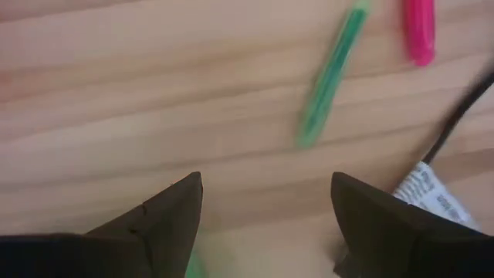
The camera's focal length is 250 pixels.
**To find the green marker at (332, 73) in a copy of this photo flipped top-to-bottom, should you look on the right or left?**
Right

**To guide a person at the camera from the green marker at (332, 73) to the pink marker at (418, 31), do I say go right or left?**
Right

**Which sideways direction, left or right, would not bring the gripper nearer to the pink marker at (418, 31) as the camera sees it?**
Left

